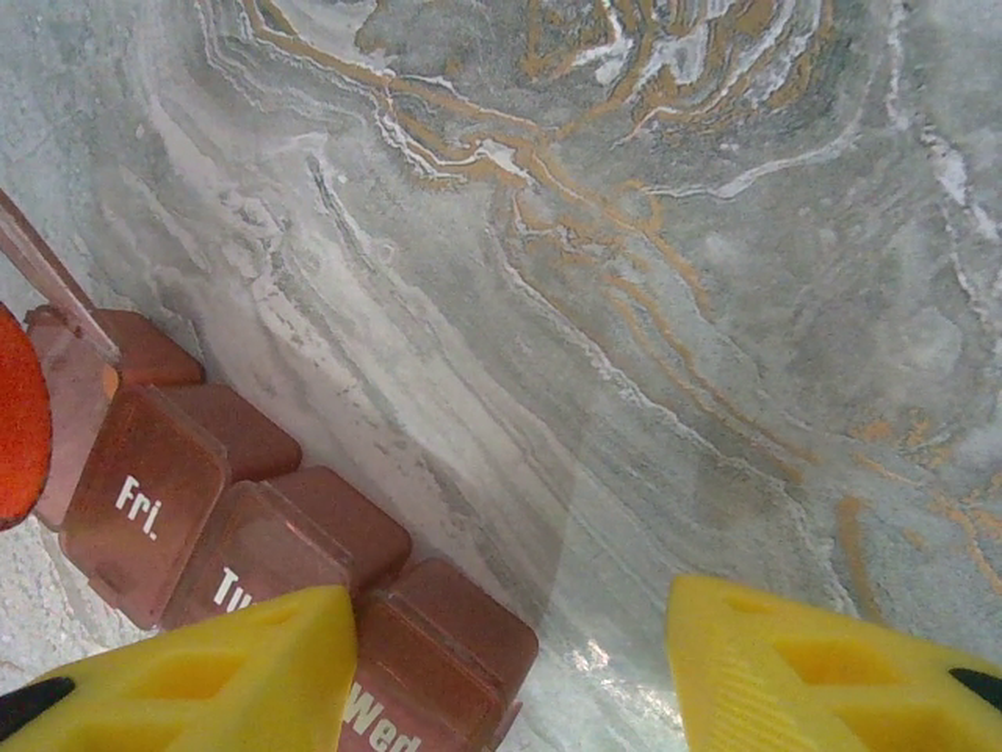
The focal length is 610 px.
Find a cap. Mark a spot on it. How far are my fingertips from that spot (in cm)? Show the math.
Where the fingertips would meet: at (510, 608), depth ≈ 9.3 cm
Cap: at (176, 445), depth ≈ 10.4 cm
Ahead = object depth − fingertip depth = 10.4 − 9.3 = 1.1 cm
Right of the fingertips ≈ -5.7 cm
Down from the fingertips ≈ -2.4 cm
Straight-line distance = √(ahead² + right² + down²) = √(1.1² + (-5.7)² + (-2.4)²) = 6.3 cm
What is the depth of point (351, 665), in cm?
9.1
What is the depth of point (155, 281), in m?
0.133
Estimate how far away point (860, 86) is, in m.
0.087
